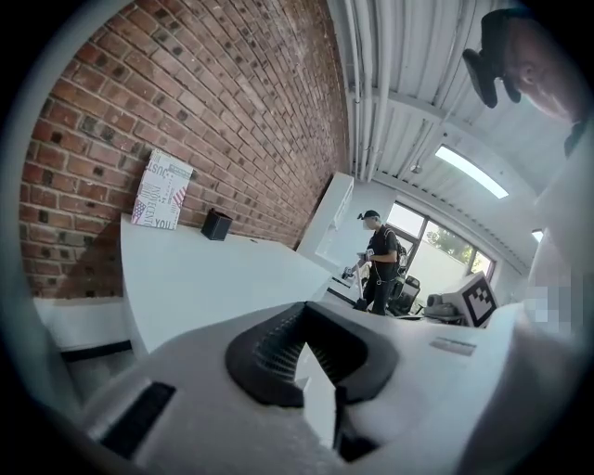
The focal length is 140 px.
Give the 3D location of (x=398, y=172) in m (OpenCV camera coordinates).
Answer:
(2.013, -1.298, 2.426)

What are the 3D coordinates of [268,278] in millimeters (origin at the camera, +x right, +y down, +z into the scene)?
(-133, 180, 542)

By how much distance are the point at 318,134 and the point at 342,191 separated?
83.7 centimetres

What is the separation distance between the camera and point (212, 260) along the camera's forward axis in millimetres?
432

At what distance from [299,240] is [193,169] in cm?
162.6

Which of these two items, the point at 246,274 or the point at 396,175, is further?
the point at 396,175

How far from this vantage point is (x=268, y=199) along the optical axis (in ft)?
3.329

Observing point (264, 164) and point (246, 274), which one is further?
point (264, 164)

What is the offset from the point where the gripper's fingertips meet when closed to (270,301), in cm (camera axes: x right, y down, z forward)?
(-10.3, 15.2, 29.1)

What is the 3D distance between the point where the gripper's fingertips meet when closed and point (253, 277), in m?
0.430

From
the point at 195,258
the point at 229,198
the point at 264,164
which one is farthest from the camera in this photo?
the point at 264,164

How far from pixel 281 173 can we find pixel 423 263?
3.599 m

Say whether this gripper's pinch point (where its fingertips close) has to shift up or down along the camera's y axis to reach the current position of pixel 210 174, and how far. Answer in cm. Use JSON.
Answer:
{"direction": "up", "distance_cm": 32.9}

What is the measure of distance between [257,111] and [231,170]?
1.111 feet

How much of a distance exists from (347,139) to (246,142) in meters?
1.816

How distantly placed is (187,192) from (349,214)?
2871 millimetres

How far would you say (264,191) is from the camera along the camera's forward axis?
36.84 inches

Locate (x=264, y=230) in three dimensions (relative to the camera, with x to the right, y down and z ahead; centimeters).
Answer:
(-31.3, -3.3, 114.2)

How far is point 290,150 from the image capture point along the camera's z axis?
3.125ft

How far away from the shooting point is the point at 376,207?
109.66 inches

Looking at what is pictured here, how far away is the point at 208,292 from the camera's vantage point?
0.944 feet

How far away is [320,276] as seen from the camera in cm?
94.9

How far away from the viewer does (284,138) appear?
2.735ft

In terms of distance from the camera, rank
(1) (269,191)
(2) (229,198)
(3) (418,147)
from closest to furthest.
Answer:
1. (2) (229,198)
2. (1) (269,191)
3. (3) (418,147)

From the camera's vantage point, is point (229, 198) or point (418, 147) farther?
point (418, 147)

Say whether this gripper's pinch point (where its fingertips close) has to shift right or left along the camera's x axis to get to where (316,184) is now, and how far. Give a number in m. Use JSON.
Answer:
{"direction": "right", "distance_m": 0.177}

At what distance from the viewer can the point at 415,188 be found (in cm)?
247.1
